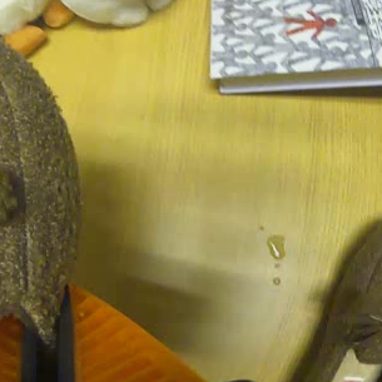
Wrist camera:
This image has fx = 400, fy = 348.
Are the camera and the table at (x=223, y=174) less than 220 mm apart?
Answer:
no
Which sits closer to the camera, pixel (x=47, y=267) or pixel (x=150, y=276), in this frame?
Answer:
pixel (x=47, y=267)
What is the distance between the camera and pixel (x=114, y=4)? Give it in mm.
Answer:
328 mm
